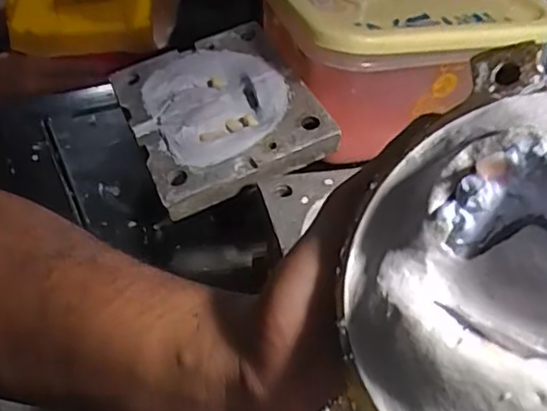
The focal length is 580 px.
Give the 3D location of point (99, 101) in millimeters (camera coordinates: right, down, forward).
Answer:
(-141, -84, 464)

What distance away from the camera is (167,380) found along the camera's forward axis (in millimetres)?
194

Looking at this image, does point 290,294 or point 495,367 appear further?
point 290,294

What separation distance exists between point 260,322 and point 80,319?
0.254 feet

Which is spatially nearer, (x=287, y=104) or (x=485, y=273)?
(x=485, y=273)

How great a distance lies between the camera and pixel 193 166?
0.345 metres

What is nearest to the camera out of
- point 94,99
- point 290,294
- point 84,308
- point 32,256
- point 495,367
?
point 495,367

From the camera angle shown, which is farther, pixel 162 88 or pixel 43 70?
pixel 43 70

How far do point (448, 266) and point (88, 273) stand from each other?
0.137m

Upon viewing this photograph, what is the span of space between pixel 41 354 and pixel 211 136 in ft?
0.566

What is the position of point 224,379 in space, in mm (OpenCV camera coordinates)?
(-16, 55, 183)

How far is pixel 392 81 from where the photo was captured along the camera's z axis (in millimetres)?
363

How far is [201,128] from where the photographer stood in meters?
0.358

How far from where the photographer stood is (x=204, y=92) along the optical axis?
37.5cm

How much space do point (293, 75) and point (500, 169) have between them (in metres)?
0.254

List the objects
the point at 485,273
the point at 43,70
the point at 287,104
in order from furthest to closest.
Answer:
the point at 43,70
the point at 287,104
the point at 485,273

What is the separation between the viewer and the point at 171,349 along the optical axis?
0.639ft

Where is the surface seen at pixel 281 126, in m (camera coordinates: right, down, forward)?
(0.005, -0.048, 0.353)

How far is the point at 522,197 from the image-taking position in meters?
0.145

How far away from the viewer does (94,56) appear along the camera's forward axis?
672 millimetres

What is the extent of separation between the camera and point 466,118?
0.523ft

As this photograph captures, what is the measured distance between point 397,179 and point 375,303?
0.037 metres

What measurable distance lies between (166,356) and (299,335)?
0.053 meters
